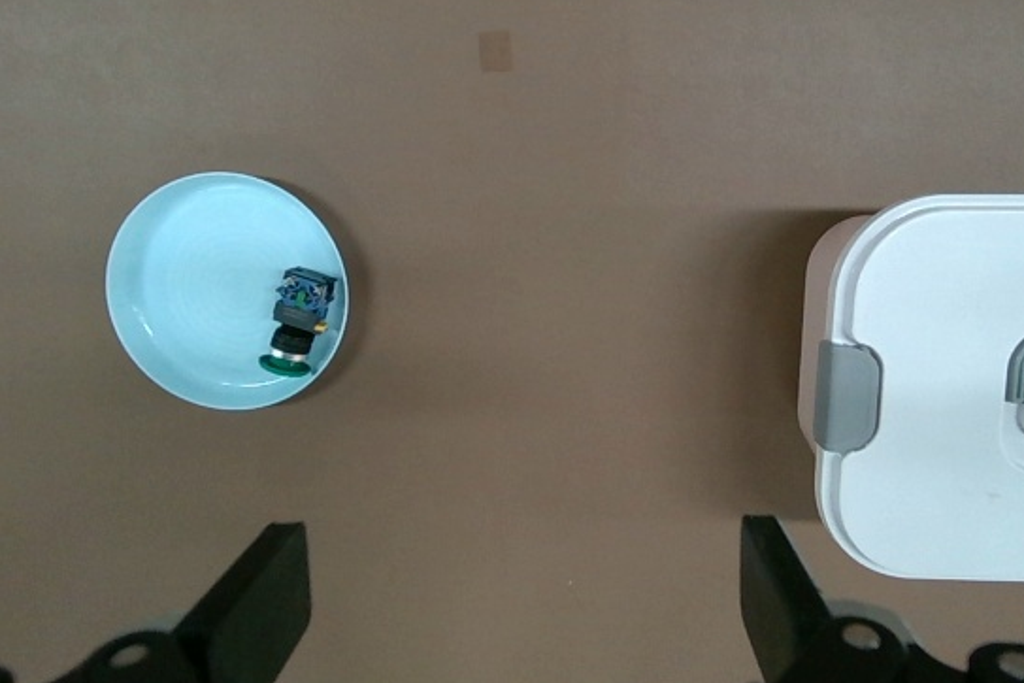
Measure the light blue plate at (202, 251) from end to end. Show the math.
Physical size ≈ 18.3 cm
Edge pixels: (106, 290), (346, 290)
Size in pixels = 346 - 106 = 240 px
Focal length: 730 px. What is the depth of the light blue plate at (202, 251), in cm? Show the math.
Depth = focal length × physical size / size in pixels = 730 × 18.3 / 240 = 55.7 cm
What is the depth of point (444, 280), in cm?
57.5
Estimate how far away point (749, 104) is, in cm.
55.6
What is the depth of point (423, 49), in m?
0.550
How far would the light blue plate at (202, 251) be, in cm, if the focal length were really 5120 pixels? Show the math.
Depth = focal length × physical size / size in pixels = 5120 × 18.3 / 240 = 390.4 cm
